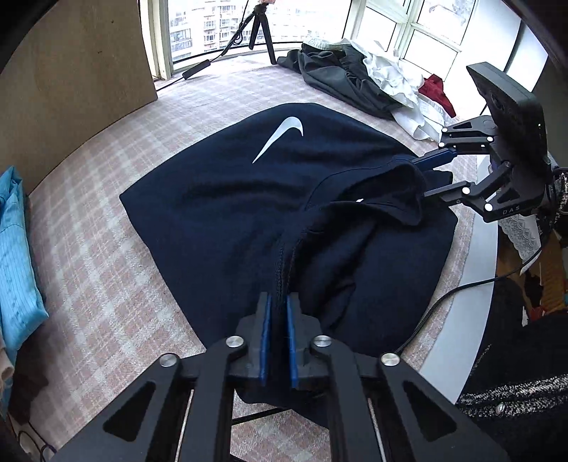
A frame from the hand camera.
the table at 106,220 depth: 195 millimeters
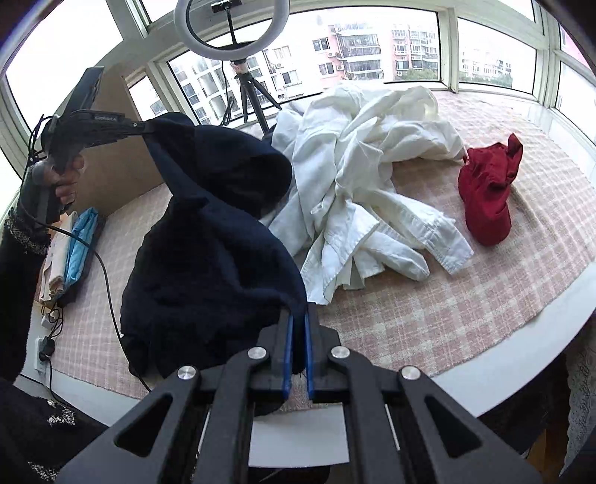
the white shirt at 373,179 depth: 265 millimeters
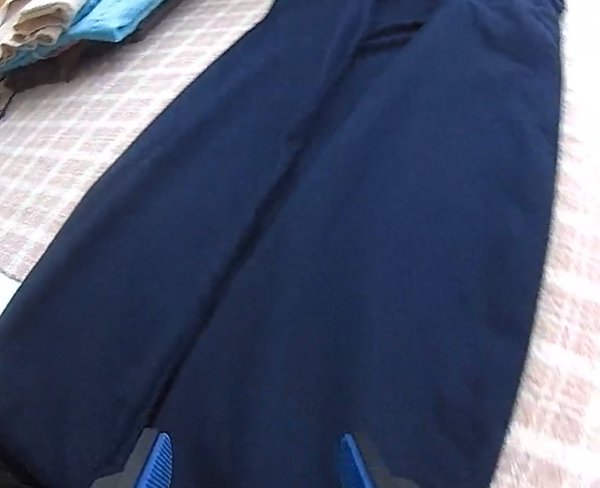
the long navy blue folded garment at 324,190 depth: 218 millimeters
